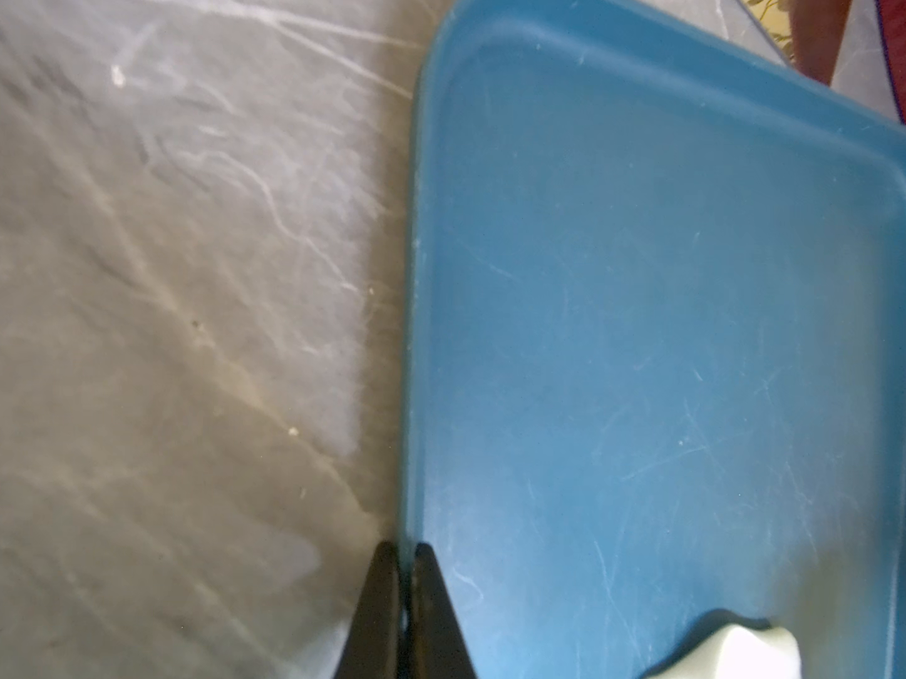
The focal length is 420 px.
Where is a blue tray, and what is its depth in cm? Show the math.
Location: (675, 357)
Edge pixels: (663, 658), (689, 26)
Apparent size = √((689 - 663)² + (658 - 26)²) = 633 px
True size ≈ 17.9 cm
Distance = focal length · true size / apparent size = 420 · 17.9 / 633 = 11.9 cm
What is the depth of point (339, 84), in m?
0.090
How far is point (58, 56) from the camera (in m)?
0.071
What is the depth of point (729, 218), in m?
0.139
